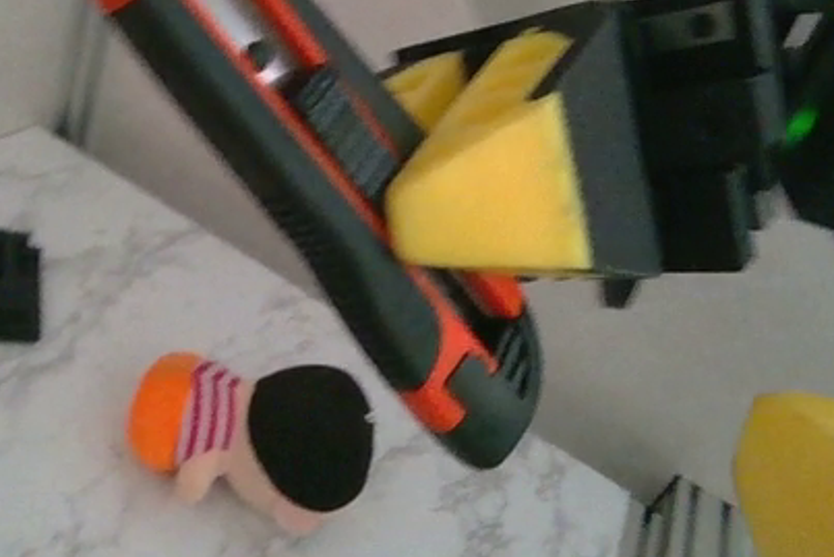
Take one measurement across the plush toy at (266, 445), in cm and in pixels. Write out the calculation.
Actual size ~ 16.6 cm
Endpoints: (129, 434), (371, 454)
Apparent size = sqrt((371 - 129)**2 + (454 - 434)**2) = 243 px
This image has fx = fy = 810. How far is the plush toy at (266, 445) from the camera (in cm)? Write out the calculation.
Distance = focal length * actual size / apparent size = 810 * 16.6 / 243 = 55.3 cm
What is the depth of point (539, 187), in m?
0.15
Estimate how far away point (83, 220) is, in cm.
78.8
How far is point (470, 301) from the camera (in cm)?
17.3
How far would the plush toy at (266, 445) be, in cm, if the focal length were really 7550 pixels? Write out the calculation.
Distance = focal length * actual size / apparent size = 7550 * 16.6 / 243 = 515.8 cm
